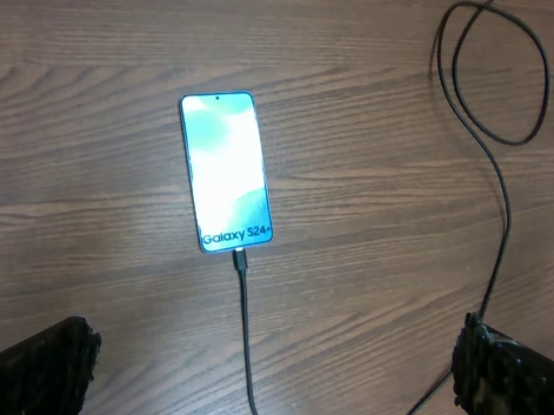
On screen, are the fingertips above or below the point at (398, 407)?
Above.
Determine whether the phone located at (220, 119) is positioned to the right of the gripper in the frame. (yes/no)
no
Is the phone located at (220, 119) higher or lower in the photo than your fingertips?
Higher.
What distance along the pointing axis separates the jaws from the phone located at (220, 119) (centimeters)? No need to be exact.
Approx. 31 centimeters.
